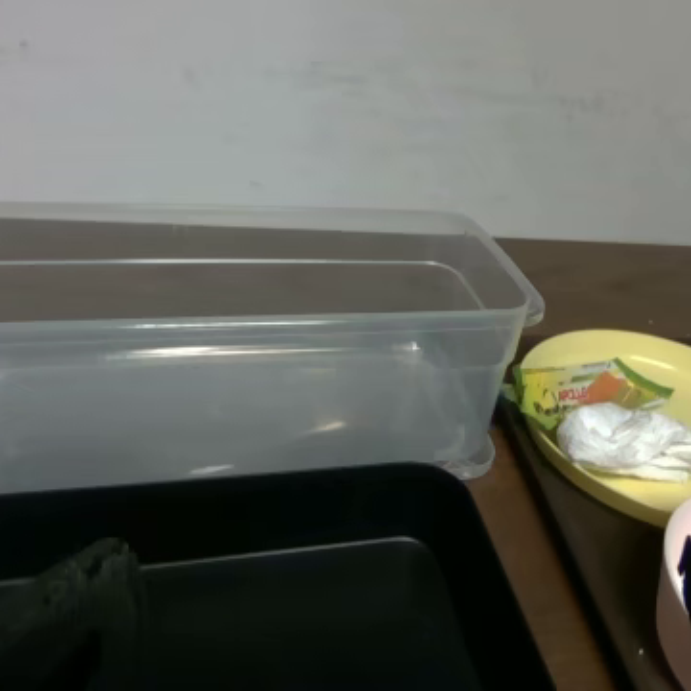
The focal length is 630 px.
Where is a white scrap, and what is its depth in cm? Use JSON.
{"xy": [630, 442], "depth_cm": 34.0}
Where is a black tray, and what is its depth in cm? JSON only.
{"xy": [323, 576], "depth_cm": 27.8}
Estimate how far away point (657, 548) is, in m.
0.317
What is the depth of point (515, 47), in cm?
54.7
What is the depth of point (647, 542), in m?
0.319
